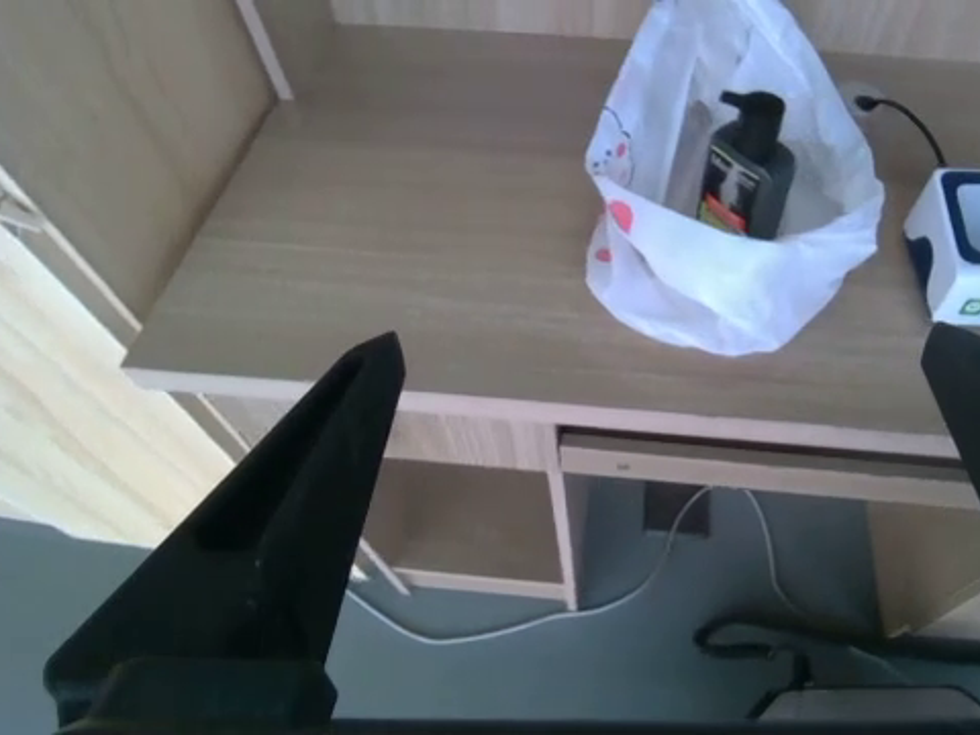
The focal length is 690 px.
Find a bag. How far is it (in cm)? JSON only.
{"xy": [731, 286], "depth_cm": 43.6}
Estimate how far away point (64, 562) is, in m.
1.123
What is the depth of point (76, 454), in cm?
75.1
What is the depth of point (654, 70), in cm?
52.5
